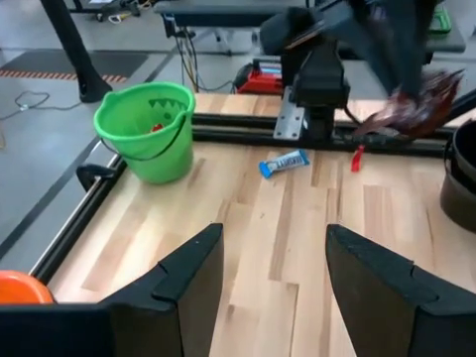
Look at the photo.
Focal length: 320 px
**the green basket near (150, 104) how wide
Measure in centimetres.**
14.4

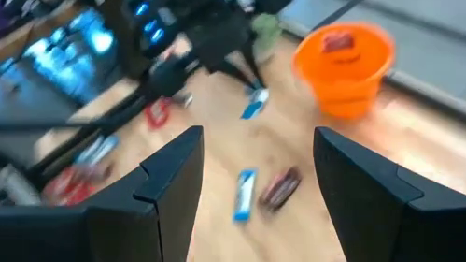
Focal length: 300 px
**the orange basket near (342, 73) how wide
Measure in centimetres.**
16.4

